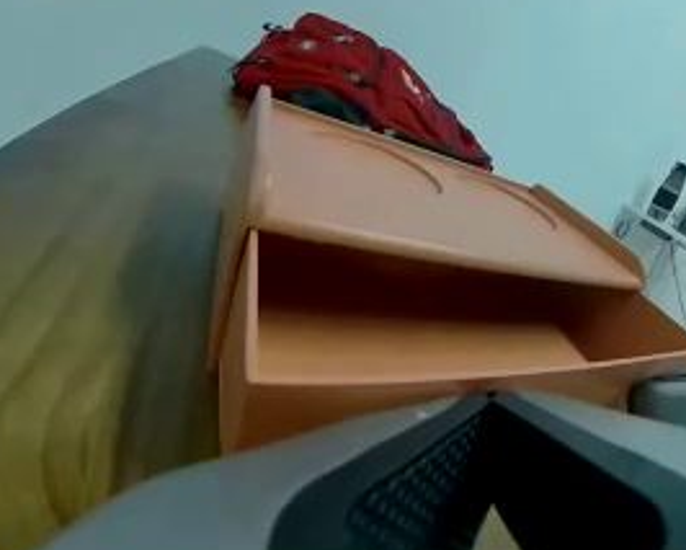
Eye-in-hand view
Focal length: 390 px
Of pixel (646, 200) and pixel (527, 138), the lower depth value goes to pixel (527, 138).
Of pixel (380, 120) and pixel (143, 275), the lower depth value goes to pixel (143, 275).
Of pixel (566, 11) and pixel (555, 96), the lower depth value goes to pixel (566, 11).
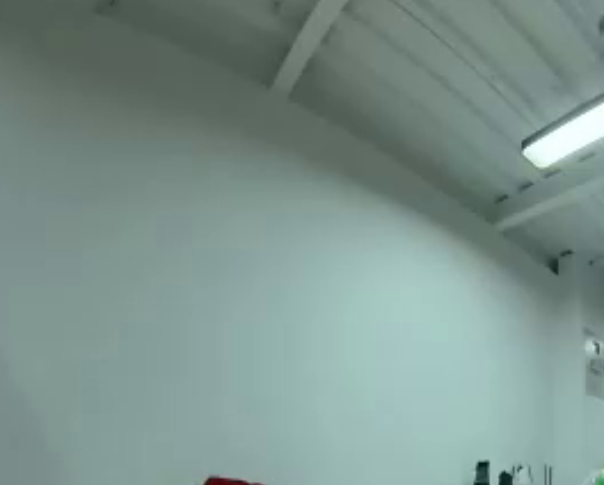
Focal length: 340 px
Of pixel (225, 188) and pixel (488, 200), the lower depth value goes to pixel (225, 188).
Of pixel (328, 449) and pixel (401, 296), the lower depth value goes to pixel (328, 449).
Of pixel (529, 277) and pixel (575, 49), the lower depth value goes to pixel (575, 49).
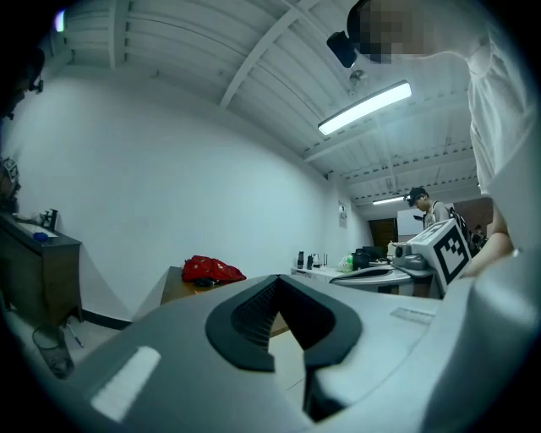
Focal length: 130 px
Of pixel (170, 128) and pixel (309, 161), the lower depth value goes to pixel (170, 128).
Of pixel (327, 228) and pixel (324, 136), the lower depth value goes to pixel (324, 136).
Of pixel (336, 145) and pixel (358, 130), the lower depth value goes to pixel (358, 130).
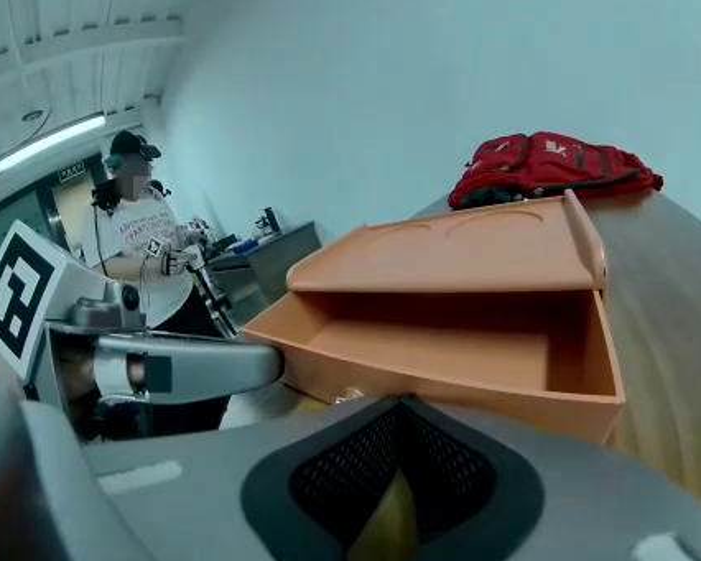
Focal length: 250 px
Of pixel (247, 112) and pixel (593, 285), the lower depth value goes to pixel (593, 285).
Of pixel (252, 204) and pixel (441, 222), the lower depth value goes to pixel (441, 222).
Of pixel (369, 139) and pixel (394, 272), the lower depth value goes to pixel (394, 272).
